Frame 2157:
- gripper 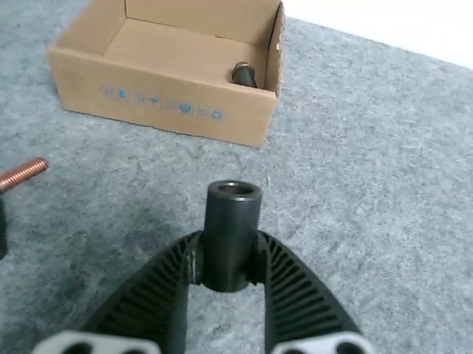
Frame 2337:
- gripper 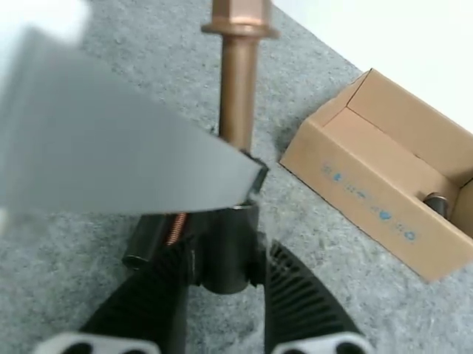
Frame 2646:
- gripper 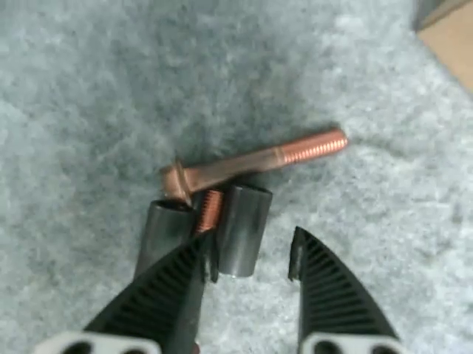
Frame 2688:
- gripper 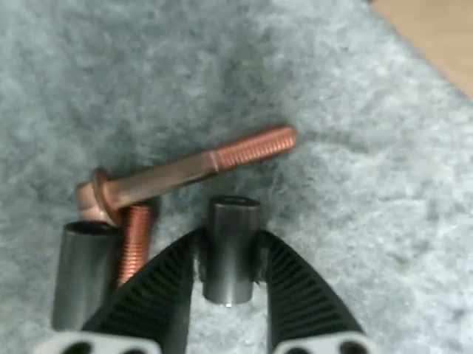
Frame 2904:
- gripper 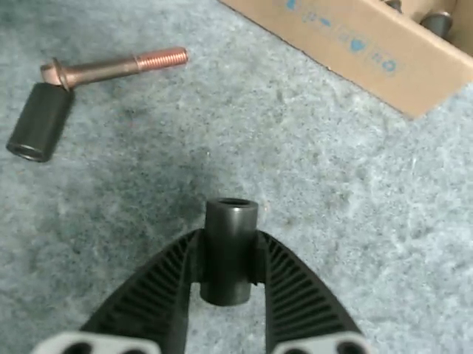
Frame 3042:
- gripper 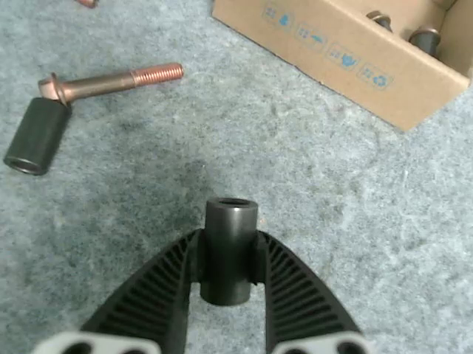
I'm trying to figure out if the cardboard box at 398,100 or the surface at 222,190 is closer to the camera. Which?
the surface at 222,190
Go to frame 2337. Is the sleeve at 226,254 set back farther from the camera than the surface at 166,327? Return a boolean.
true
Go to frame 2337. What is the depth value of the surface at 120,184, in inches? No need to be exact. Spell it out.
two inches
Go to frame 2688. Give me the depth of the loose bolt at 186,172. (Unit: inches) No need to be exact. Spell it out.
four inches
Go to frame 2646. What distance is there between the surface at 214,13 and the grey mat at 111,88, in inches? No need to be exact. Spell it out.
two inches
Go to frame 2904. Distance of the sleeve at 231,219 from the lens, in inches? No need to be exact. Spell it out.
five inches
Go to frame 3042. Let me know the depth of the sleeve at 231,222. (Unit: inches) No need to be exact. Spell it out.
five inches
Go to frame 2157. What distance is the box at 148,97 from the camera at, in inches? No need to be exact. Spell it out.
nine inches
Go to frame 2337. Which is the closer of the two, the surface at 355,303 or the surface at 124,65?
the surface at 355,303
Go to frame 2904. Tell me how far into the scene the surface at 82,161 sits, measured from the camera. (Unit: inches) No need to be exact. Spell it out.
six inches
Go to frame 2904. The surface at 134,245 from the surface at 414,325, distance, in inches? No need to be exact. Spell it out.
six inches
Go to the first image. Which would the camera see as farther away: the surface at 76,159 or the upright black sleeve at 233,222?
the surface at 76,159
